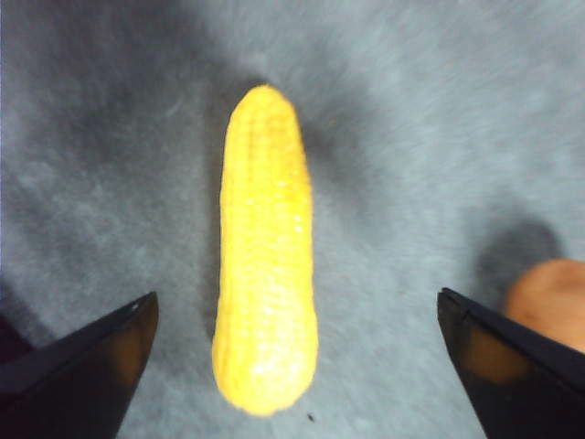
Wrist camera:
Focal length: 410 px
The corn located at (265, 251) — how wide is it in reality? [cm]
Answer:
4.0
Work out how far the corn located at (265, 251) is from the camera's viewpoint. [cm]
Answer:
16.9
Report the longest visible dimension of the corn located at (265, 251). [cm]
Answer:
13.8
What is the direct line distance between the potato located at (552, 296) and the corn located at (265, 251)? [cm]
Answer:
12.5
